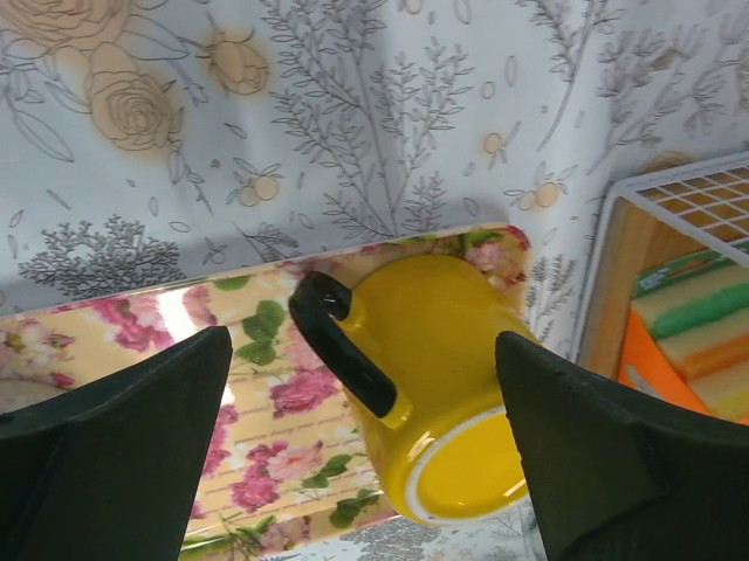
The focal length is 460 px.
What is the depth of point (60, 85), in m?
0.15
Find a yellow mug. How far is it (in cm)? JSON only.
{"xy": [406, 338], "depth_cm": 17.6}
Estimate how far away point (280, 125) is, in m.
0.17
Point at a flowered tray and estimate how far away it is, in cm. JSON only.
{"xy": [289, 479], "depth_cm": 27.7}
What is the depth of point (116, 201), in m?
0.17
